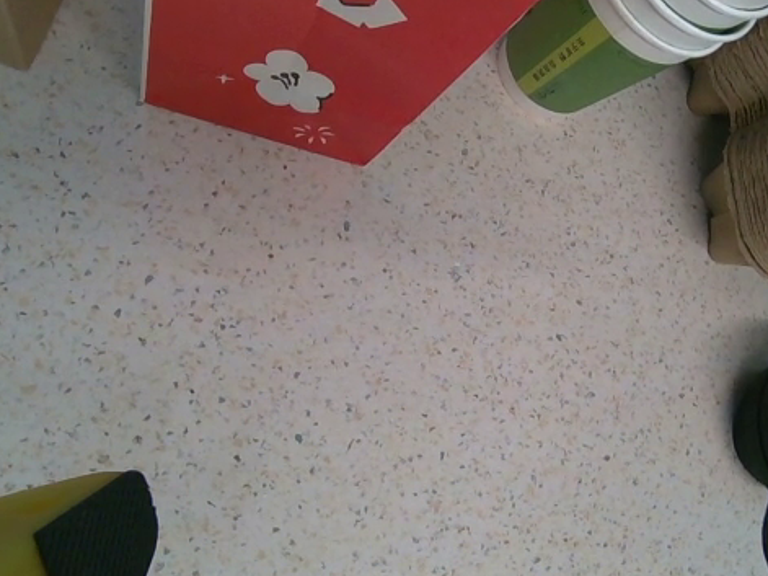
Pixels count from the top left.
Q: If the right side of the image is trimmed away right up to the gripper, is the green paper cup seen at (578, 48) removed?
A: Yes.
Q: To lose sight of the green paper cup as quickly as possible by panning, which way should the camera go, left or right?
A: Left.
